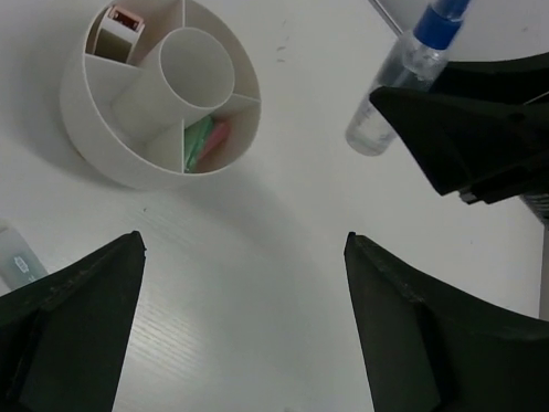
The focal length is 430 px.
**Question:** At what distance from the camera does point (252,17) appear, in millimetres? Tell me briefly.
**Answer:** 505 millimeters.

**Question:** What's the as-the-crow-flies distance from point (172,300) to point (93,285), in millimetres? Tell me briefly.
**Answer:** Around 290 millimeters.

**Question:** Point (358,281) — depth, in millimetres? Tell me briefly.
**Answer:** Estimated at 134 millimeters.

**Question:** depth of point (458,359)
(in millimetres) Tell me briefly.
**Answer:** Roughly 68 millimeters from the viewpoint.

